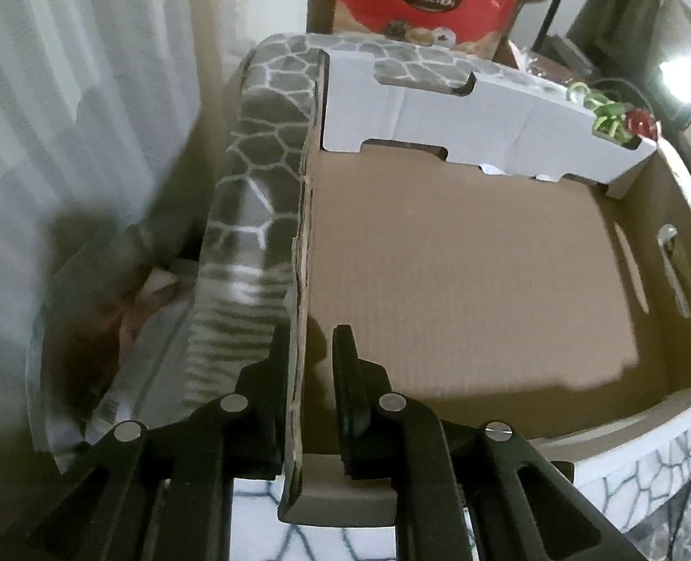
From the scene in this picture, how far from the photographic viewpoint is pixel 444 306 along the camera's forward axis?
0.507 ft

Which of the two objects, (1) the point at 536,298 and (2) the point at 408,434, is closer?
(2) the point at 408,434

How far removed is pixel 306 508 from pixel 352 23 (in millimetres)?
656

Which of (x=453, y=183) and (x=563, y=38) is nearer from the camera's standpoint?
(x=453, y=183)

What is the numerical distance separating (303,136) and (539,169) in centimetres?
15.3

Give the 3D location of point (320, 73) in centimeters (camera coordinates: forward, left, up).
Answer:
(14.0, 1.0, 9.5)

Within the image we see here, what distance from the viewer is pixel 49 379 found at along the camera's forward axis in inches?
10.30

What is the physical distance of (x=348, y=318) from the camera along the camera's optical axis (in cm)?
14.6

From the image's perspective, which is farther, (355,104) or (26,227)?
(26,227)

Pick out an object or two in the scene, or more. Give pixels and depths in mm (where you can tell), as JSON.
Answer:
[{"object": "empty cardboard box", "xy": [472, 275], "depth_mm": 163}, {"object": "curtain", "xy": [6, 140]}, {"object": "hexagon-patterned blanket", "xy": [259, 157], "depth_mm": 185}]

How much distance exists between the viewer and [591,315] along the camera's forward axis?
0.534ft

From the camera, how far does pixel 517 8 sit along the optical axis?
2.463 ft

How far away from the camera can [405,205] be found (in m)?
0.175

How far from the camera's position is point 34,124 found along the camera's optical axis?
16.5 centimetres

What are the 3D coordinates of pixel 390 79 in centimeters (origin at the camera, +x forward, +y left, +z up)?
(15.0, -2.5, 9.8)

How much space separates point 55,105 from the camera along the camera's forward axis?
0.168 metres

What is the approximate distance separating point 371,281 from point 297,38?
0.234 meters

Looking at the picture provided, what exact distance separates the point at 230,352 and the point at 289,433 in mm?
74
